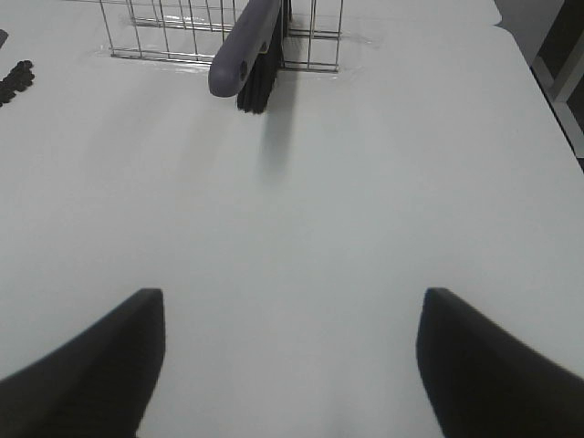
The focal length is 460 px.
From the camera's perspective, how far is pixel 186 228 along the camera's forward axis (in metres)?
0.423

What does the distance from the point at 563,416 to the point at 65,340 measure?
363 mm

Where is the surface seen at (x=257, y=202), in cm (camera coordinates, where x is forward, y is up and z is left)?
(44.7, 0.1, 3.4)

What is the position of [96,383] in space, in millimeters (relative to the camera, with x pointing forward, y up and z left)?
(80, -31, 34)

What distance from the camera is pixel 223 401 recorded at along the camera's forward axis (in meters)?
0.326

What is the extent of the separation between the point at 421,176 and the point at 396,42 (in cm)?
26.1

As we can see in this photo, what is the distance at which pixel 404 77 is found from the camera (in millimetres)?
591

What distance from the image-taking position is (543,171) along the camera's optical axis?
1.602 feet

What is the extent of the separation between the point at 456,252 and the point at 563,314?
0.095 metres

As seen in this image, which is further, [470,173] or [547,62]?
[547,62]

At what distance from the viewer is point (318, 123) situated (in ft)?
1.729

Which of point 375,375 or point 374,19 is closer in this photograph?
point 375,375

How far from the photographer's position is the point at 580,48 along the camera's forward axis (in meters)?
1.400

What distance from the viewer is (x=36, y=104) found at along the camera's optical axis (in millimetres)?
529

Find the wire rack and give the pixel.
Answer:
(219,36)

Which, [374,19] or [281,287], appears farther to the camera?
[374,19]

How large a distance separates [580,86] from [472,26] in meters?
1.077

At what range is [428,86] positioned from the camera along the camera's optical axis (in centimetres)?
58.1
